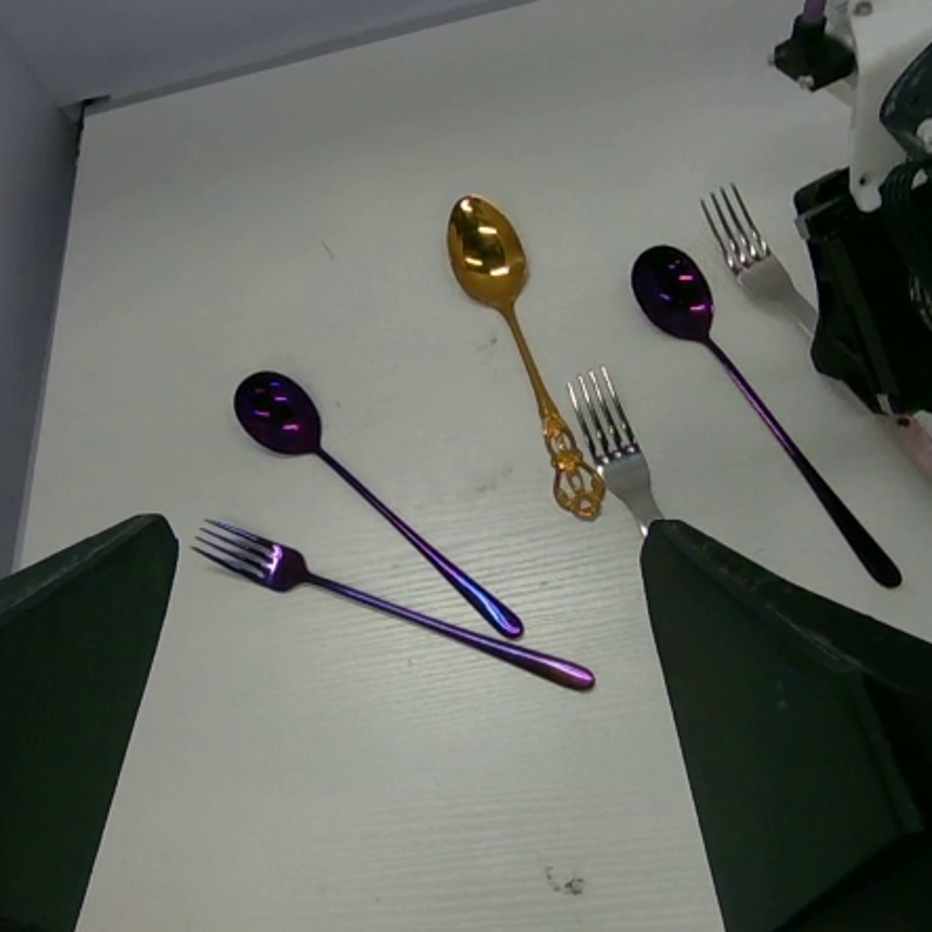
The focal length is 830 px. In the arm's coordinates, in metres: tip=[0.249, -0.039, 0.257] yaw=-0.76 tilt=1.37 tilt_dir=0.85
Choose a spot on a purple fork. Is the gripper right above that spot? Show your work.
Purple fork: pixel (247, 554)
Going straight down, the gripper lands at: (544, 736)
Offset right in the picture ≈ -0.152 m
Offset up in the picture ≈ 0.096 m
Picture right, in the arm's axes = (cos(yaw), sin(yaw)) = (cos(-0.76), sin(-0.76)) = (0.725, -0.689)
Picture up, in the arm's axes = (-sin(yaw), cos(yaw)) = (0.689, 0.725)
Move = offset right × picture right + offset up × picture up = -0.152 × (0.725, -0.689) + 0.096 × (0.689, 0.725) = (-0.044, 0.174) m
Goal = tip + move = (0.249, -0.039) + (-0.044, 0.174) = (0.205, 0.135) m
Distance to move = √((-0.044)² + 0.174²) = 0.179 m
Lined up (within 0.02 m)? 0.179 ≥ 0.02, so no
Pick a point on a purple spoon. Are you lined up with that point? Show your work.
Purple spoon: pixel (274, 411)
Going straight down, the gripper lands at: (544, 736)
Offset right in the picture ≈ -0.136 m
Offset up in the picture ≈ 0.170 m
Picture right, in the arm's axes = (cos(yaw), sin(yaw)) = (cos(-0.76), sin(-0.76)) = (0.725, -0.689)
Picture up, in the arm's axes = (-sin(yaw), cos(yaw)) = (0.689, 0.725)
Move = offset right × picture right + offset up × picture up = -0.136 × (0.725, -0.689) + 0.170 × (0.689, 0.725) = (0.019, 0.217) m
Goal = tip + move = (0.249, -0.039) + (0.019, 0.217) = (0.268, 0.178) m
Distance to move = √(0.019² + 0.217²) = 0.218 m
Lined up (within 0.02 m)? 0.218 ≥ 0.02, so no
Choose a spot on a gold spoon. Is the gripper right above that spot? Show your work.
Gold spoon: pixel (484, 249)
Going straight down, the gripper lands at: (544, 736)
Offset right in the picture ≈ -0.017 m
Offset up in the picture ≈ 0.259 m
Picture right, in the arm's axes = (cos(yaw), sin(yaw)) = (cos(-0.76), sin(-0.76)) = (0.725, -0.689)
Picture up, in the arm's axes = (-sin(yaw), cos(yaw)) = (0.689, 0.725)
Move = offset right × picture right + offset up × picture up = -0.017 × (0.725, -0.689) + 0.259 × (0.689, 0.725) = (0.166, 0.199) m
Goal = tip + move = (0.249, -0.039) + (0.166, 0.199) = (0.415, 0.160) m
Distance to move = √(0.166² + 0.199²) = 0.259 m
Lined up (within 0.02 m)? 0.259 ≥ 0.02, so no
